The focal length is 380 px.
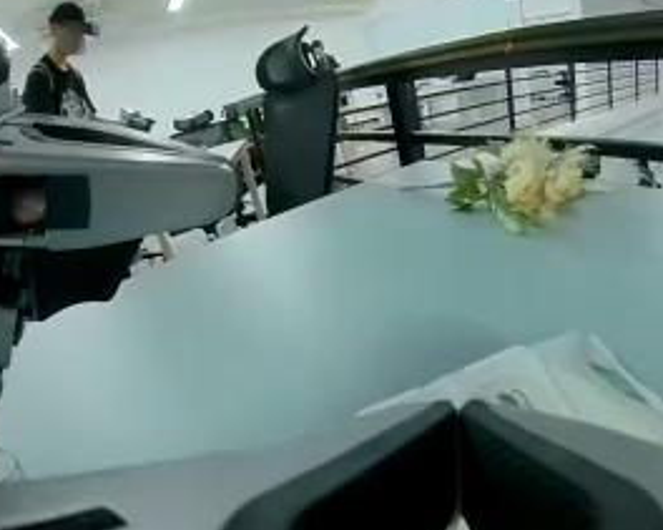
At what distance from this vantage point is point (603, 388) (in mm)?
145

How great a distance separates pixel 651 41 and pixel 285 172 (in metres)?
1.122

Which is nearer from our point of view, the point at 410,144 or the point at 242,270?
the point at 242,270

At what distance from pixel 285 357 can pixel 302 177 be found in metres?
0.958

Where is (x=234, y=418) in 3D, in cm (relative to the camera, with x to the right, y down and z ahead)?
(-7.0, 10.4, 26.8)

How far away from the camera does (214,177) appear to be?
0.158 metres

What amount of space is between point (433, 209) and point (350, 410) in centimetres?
35.4

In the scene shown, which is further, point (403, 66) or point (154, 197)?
point (403, 66)

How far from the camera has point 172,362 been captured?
354 mm

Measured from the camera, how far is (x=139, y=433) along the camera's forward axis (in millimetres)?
278

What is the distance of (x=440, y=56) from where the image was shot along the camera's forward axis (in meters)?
0.770

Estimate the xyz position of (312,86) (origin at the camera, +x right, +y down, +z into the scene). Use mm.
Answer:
(-77, -518, 1079)

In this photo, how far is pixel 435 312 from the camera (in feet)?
1.011

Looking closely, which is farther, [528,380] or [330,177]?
[330,177]

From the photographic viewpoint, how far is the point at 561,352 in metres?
0.170

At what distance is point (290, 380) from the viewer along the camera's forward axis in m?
0.289

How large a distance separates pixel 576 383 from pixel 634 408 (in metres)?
0.030
